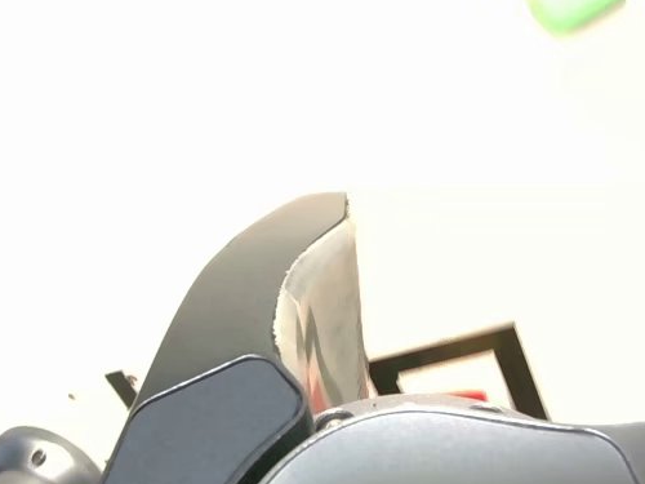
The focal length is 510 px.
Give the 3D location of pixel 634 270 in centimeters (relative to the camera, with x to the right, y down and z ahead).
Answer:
(16.1, 1.5, 25.0)

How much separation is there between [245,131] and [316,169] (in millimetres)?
43

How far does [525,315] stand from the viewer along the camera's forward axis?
275 mm

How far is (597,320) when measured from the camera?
265 millimetres

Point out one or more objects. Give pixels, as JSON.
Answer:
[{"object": "red cube", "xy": [477, 395]}]

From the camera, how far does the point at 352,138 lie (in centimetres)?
26.1

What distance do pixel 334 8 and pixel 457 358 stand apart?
0.203 m

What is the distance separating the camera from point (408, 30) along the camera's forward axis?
0.234 metres

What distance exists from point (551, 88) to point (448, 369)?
169mm

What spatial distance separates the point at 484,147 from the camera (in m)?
0.246

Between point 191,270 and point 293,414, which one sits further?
point 191,270

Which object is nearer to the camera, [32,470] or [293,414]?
[293,414]

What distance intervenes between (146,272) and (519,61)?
0.822 feet

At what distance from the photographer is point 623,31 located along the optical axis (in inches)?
8.32

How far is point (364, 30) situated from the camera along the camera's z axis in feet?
0.782

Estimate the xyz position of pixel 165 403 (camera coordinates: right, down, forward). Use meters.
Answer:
(-0.022, 0.022, 0.071)

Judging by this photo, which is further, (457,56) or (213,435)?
(457,56)

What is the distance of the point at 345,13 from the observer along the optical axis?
0.238 m
